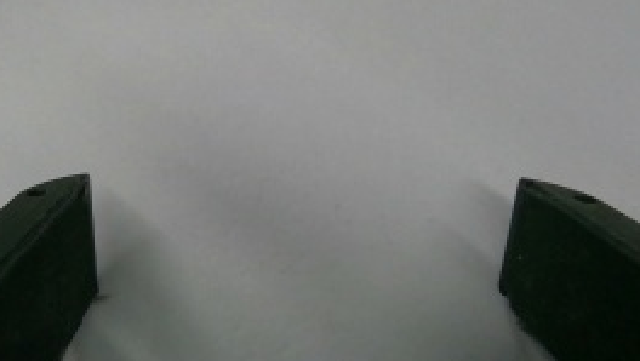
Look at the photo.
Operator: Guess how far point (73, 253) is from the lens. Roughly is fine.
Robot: 8 cm
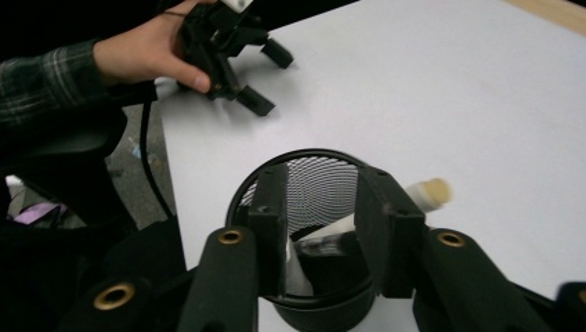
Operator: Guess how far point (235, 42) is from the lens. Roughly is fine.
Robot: 35 cm
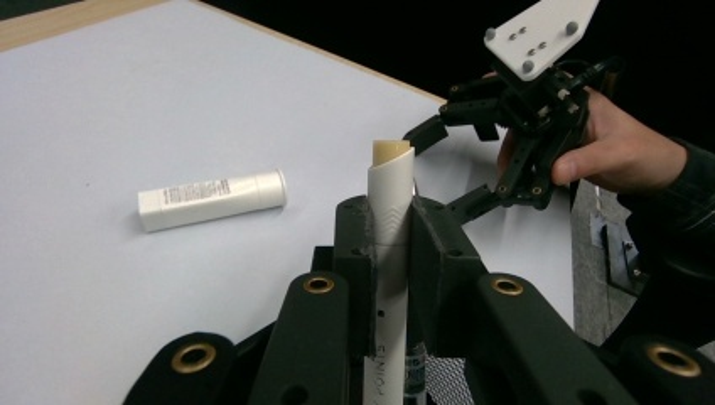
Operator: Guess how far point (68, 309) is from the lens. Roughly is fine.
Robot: 19 cm
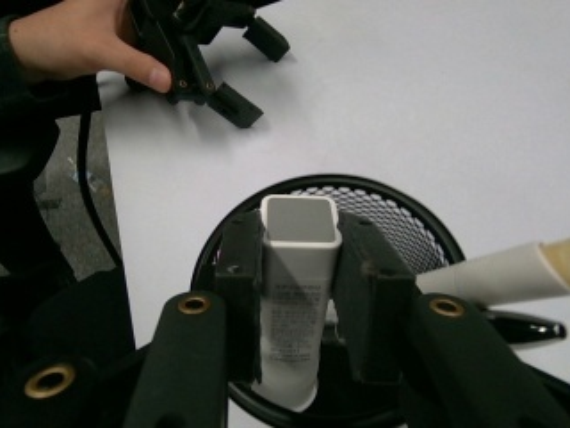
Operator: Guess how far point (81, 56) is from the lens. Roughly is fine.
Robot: 27 cm
